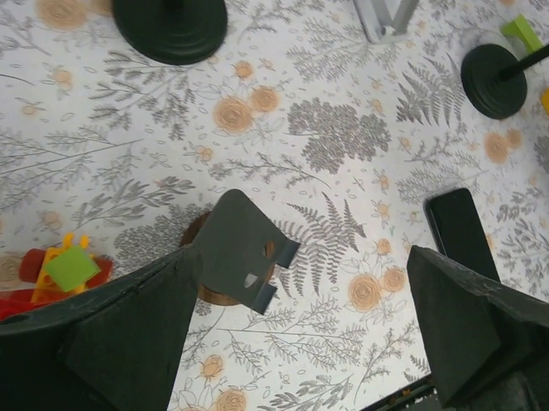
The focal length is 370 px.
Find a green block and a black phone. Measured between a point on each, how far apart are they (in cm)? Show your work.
Green block: at (71, 269), depth ≈ 26.5 cm
Black phone: at (450, 209), depth ≈ 45.9 cm
Gap in the image plane ≈ 35.1 cm
Depth gap = 45.9 - 26.5 = 19.4 cm
Distance = √(gap in the image plane² + depth gap²) = √(35.1² + 19.4²) = 40.1 cm
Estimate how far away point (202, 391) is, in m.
0.334
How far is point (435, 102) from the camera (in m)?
0.490
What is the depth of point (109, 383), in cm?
8.2
